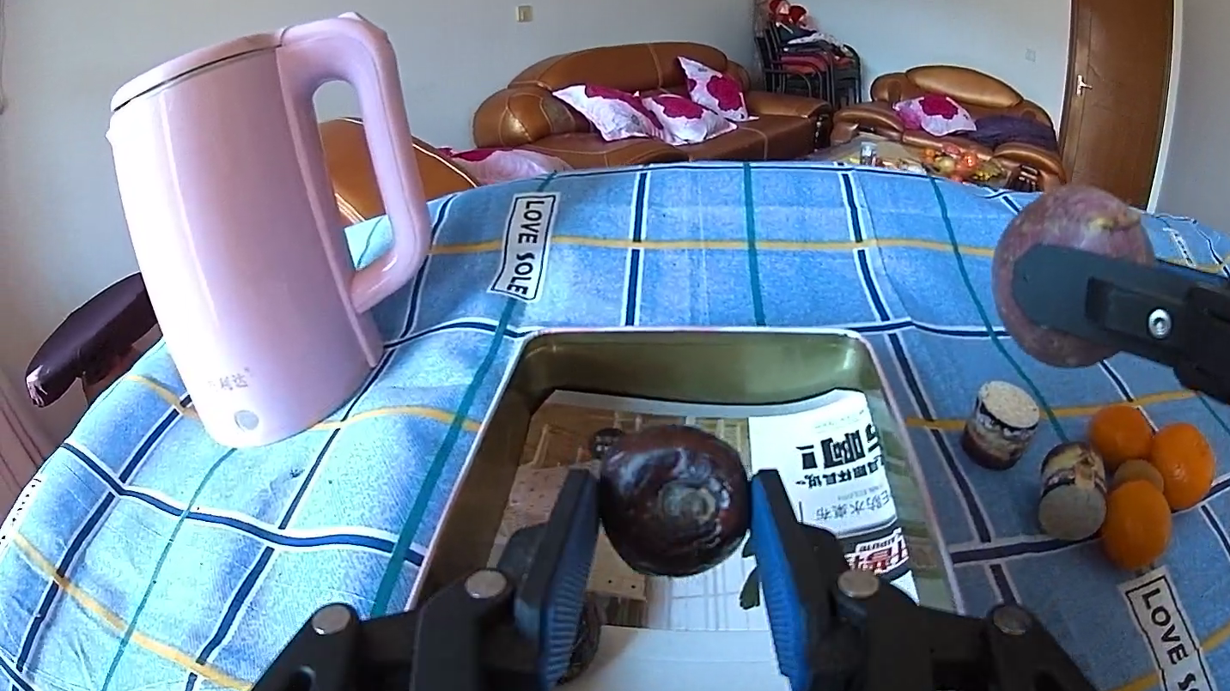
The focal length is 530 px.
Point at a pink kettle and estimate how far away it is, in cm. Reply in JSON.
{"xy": [259, 297], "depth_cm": 20.9}
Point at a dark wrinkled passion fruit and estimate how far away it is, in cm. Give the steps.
Location: (675, 487)
Edge pixels: (674, 426), (674, 575)
Size in the image = 575 - 426 = 149 px
True size ~ 3.5 cm
Depth = focal length * true size / size in the image = 530 * 3.5 / 149 = 12.4 cm
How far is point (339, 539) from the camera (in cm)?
17.7
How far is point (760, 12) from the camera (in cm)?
356.3
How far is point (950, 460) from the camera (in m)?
0.21
